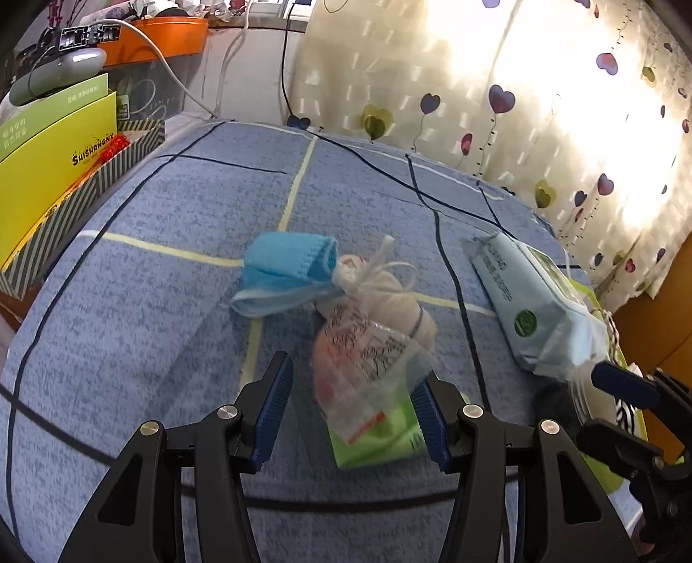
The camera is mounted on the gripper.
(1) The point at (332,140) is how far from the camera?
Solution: around 43.0 cm
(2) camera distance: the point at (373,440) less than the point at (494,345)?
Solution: yes
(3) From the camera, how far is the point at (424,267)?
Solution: around 26.0 cm
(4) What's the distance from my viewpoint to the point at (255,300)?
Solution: around 15.5 cm
